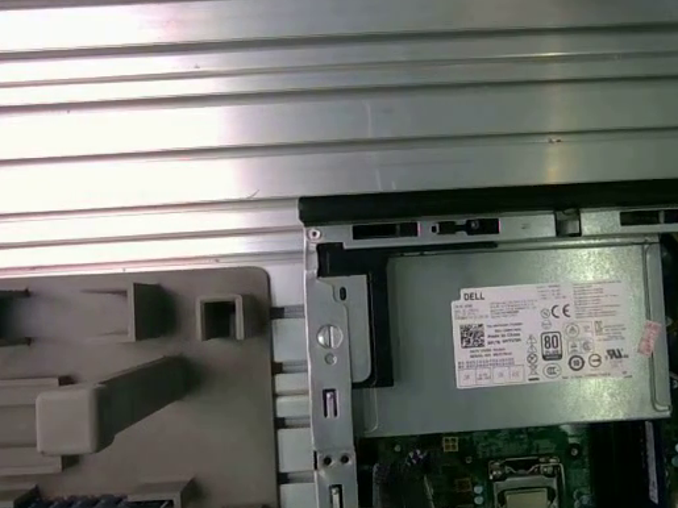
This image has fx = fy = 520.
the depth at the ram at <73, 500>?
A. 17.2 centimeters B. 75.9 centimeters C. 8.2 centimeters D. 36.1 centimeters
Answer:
D
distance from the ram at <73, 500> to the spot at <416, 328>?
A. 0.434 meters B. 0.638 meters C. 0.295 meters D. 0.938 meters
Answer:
C
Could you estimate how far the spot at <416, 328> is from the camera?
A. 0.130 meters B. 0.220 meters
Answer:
B
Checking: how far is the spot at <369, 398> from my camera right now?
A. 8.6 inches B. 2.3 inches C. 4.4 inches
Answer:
A
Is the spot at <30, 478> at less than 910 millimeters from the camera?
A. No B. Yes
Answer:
B
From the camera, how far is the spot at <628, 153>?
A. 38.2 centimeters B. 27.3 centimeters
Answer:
A
